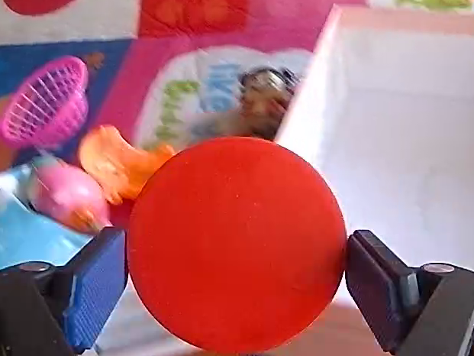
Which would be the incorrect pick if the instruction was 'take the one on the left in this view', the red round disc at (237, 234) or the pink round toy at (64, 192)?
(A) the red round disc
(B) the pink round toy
(A) the red round disc

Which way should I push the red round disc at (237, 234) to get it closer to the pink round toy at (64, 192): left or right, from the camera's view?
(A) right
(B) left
(B) left

